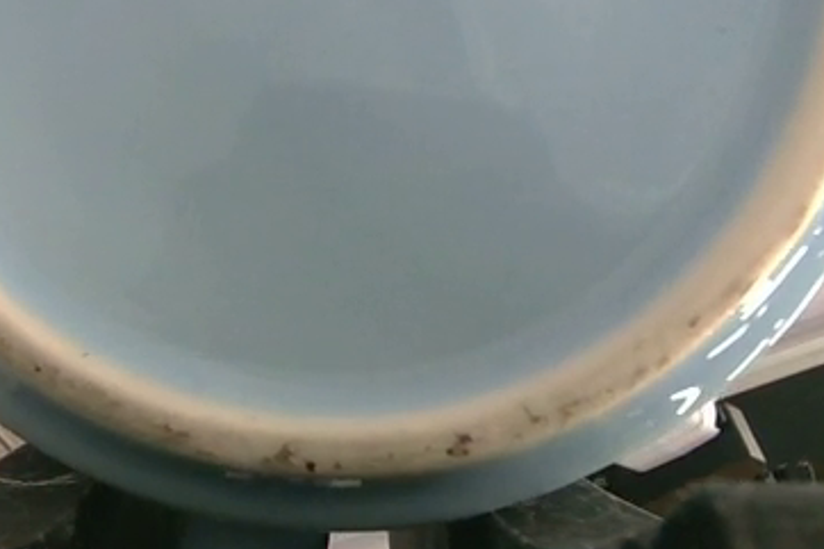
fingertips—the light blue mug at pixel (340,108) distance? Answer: 84 mm
